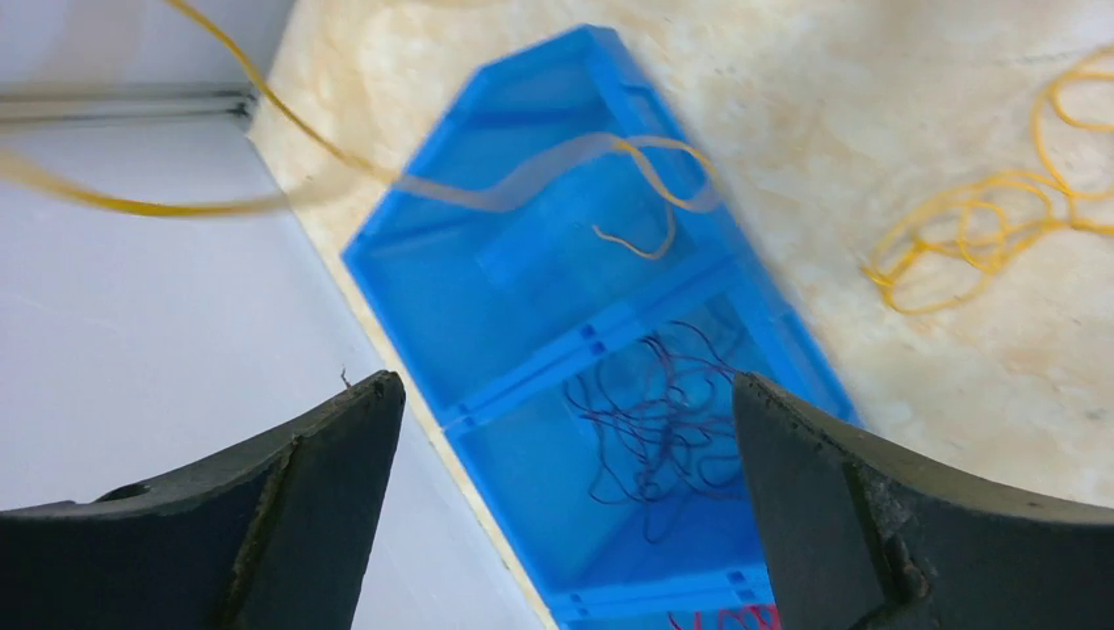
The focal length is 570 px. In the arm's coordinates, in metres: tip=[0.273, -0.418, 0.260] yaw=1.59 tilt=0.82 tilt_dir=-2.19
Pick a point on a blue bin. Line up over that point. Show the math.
Blue bin: at (489, 288)
Spot straight below the gripper: (844, 218)
Gap right in the picture ≈ -0.263 m
Gap up in the picture ≈ -0.099 m
Picture right, in the arm's axes = (cos(yaw), sin(yaw)) = (cos(1.59), sin(1.59)) = (-0.019, 1.000)
Picture up, in the arm's axes = (-sin(yaw), cos(yaw)) = (-1.000, -0.019)
Move = gap right × picture right + gap up × picture up = -0.263 × (-0.019, 1.000) + (-0.099) × (-1.000, -0.019) = (0.104, -0.261) m
Target = tip + move = (0.273, -0.418) + (0.104, -0.261) = (0.377, -0.679) m
Distance to move = √(0.104² + (-0.261)²) = 0.281 m
Lined up before moving (within 0.02 m)? 0.281 ≥ 0.02, so no
